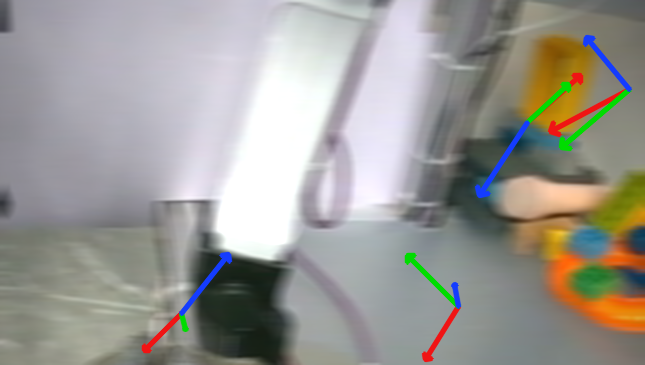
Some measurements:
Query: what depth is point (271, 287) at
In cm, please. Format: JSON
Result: {"result_cm": 55}
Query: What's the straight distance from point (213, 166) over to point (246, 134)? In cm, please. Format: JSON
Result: {"result_cm": 36}
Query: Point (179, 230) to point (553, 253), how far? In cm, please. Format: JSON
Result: {"result_cm": 40}
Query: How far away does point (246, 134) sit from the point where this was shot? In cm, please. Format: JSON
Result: {"result_cm": 51}
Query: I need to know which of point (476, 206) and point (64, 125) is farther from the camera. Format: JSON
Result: {"result": "point (476, 206)"}
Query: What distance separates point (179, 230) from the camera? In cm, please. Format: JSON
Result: {"result_cm": 82}
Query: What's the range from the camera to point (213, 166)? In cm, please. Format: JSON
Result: {"result_cm": 86}
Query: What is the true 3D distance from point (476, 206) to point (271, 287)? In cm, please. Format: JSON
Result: {"result_cm": 45}
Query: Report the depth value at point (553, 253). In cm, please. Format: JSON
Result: {"result_cm": 88}
